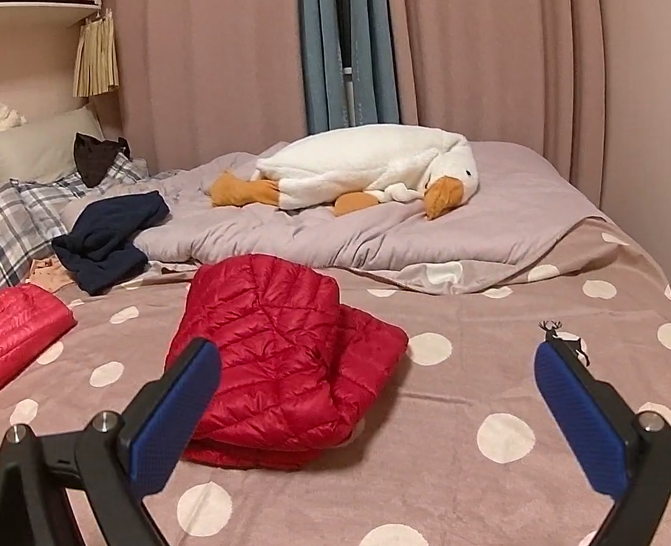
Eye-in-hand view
From where the camera stands, is the spot at (379, 435) or the spot at (429, 490) closer? Answer: the spot at (429, 490)
Is the spot at (317, 113) set back farther from the camera than the spot at (601, 286)? Answer: yep
Measure how far the spot at (565, 60) and the spot at (379, 435) are from each other. In mm, please. Answer: around 1541 mm
In this photo, does the spot at (565, 60) lie less than 600 mm from the point the shot was taken from? Answer: nope
Is the spot at (634, 425) or the spot at (151, 166) the nearer one? Answer: the spot at (634, 425)
